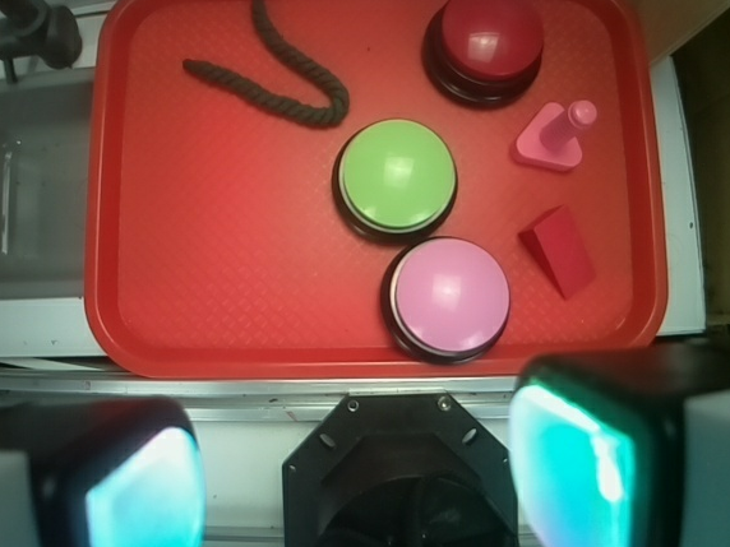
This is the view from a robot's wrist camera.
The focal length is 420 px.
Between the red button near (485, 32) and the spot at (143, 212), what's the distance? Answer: About 27.1 centimetres.
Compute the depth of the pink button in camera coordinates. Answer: About 26.4 centimetres.
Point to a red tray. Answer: (227, 254)
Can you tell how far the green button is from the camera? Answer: About 26.9 centimetres.
